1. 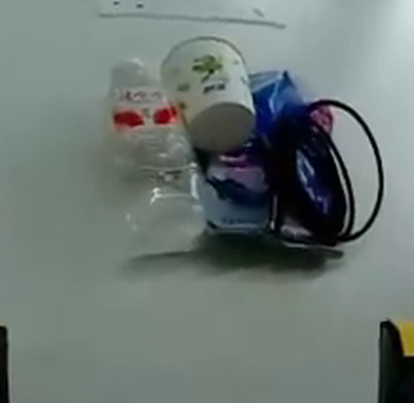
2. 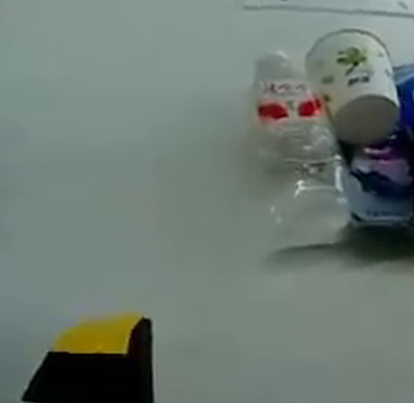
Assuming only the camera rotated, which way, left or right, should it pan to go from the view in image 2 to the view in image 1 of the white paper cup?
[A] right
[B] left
A
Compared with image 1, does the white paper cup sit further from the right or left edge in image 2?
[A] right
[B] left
B
